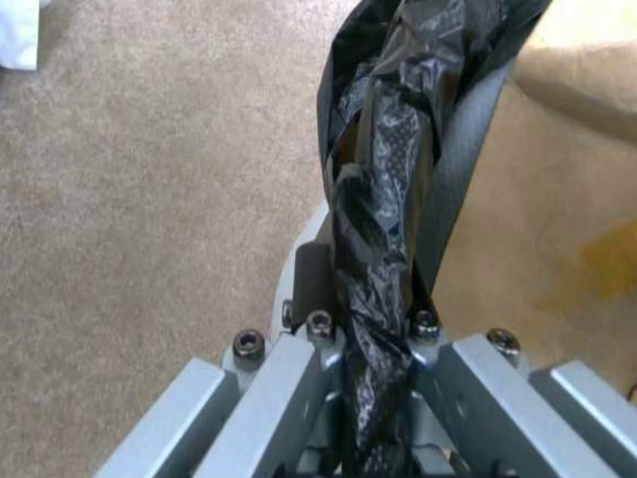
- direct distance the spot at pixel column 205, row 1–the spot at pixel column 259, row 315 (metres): 0.35
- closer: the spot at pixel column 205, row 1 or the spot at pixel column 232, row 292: spot at pixel column 232, row 292
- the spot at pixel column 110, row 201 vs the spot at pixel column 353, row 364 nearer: spot at pixel column 353, row 364
